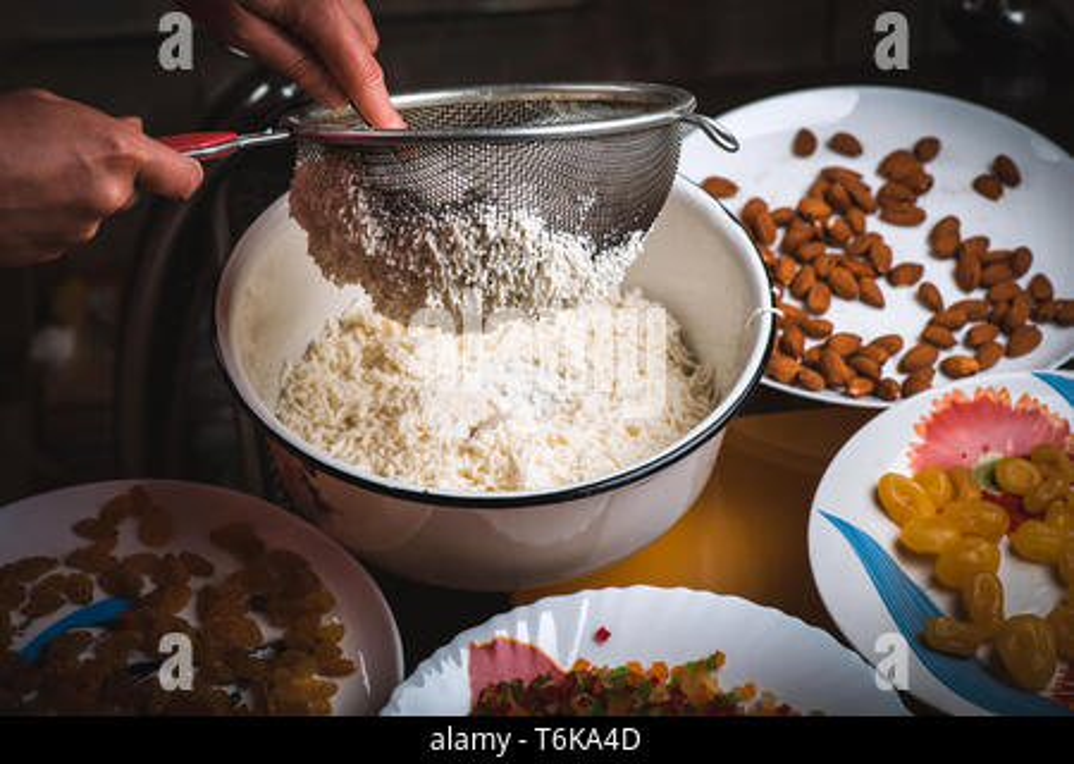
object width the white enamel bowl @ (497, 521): 0.220 metres
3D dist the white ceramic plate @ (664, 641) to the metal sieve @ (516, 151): 0.224 metres
